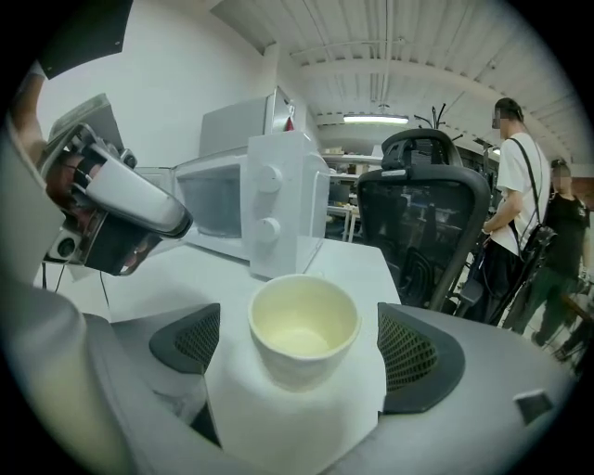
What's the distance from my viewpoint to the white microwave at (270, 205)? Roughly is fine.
~0.21 m

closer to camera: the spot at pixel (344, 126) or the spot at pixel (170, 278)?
the spot at pixel (170, 278)

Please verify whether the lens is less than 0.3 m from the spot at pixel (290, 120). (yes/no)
no

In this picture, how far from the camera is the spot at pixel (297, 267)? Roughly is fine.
~0.23 m

